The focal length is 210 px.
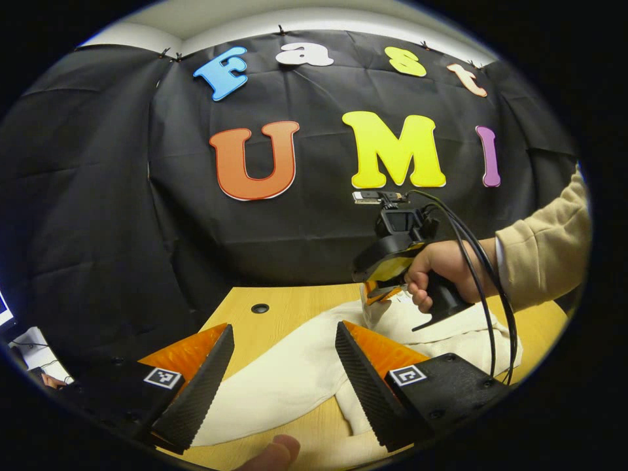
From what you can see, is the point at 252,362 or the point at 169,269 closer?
the point at 252,362

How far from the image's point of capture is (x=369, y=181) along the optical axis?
591 mm

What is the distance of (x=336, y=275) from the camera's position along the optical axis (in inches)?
26.19

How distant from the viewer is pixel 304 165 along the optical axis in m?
0.60

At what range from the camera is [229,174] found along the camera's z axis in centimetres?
61.3

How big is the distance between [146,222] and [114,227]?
5.25 inches

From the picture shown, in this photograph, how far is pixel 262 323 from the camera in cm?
46.2

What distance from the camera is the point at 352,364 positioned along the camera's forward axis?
0.10m

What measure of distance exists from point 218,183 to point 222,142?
164 millimetres

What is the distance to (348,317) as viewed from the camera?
1.457 feet

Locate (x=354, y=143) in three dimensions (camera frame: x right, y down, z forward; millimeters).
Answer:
(130, -314, 572)

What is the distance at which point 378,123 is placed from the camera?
1.822ft

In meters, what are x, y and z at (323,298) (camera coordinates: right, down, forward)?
(0.031, 0.206, 0.579)

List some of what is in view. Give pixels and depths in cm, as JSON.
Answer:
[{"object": "table", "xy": [276, 300], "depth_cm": 57.9}, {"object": "garment", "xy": [276, 379], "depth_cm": 27.1}]

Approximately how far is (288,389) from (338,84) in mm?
928

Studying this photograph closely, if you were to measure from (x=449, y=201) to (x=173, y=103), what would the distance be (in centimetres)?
110.8

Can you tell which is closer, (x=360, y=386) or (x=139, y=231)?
(x=360, y=386)
